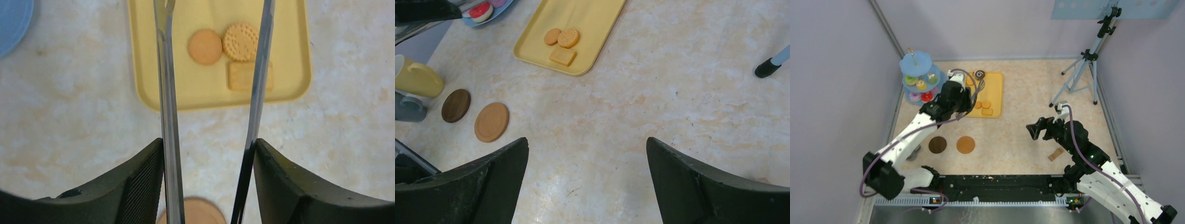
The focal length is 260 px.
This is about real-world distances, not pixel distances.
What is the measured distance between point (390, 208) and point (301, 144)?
0.315 meters

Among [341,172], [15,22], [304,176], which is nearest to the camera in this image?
[304,176]

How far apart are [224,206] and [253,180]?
5.1 cm

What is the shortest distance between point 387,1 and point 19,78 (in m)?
0.491

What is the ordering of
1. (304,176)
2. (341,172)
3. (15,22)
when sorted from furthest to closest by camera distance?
(341,172), (15,22), (304,176)

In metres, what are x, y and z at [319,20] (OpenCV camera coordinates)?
(0.165, -0.123, 0.337)

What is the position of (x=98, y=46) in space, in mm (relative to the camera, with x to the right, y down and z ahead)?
(-119, -79, 315)

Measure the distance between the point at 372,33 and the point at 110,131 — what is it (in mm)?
374

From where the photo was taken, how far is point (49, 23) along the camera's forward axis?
12.22 inches

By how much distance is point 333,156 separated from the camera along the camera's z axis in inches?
13.35

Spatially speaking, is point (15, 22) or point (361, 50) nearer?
point (15, 22)

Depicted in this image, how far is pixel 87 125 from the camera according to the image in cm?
31.5

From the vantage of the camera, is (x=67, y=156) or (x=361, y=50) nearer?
(x=67, y=156)

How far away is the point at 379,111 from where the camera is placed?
344mm

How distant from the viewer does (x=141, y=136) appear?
12.58 inches

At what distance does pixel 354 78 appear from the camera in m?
0.341

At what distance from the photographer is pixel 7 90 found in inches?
12.10

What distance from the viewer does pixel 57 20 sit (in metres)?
0.311

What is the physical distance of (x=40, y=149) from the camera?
31.0 centimetres

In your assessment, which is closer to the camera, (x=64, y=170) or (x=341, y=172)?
(x=64, y=170)

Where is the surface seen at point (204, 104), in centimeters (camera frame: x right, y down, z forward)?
(1.0, -0.9, 32.3)

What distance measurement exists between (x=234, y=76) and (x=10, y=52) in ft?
0.868

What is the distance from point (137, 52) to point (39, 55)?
0.376ft
